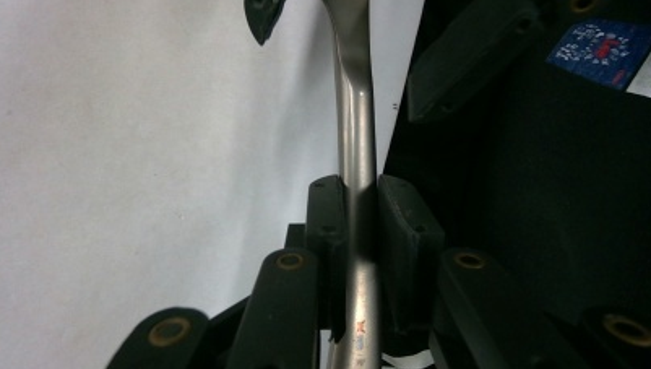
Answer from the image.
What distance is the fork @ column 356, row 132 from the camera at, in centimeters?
Approx. 9.0 centimeters
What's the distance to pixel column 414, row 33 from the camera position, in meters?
Approx. 0.167 meters
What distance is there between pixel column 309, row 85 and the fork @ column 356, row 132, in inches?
Approx. 2.8 inches
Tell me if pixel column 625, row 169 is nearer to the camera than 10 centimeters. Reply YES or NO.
NO
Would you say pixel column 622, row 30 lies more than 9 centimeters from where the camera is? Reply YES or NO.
YES
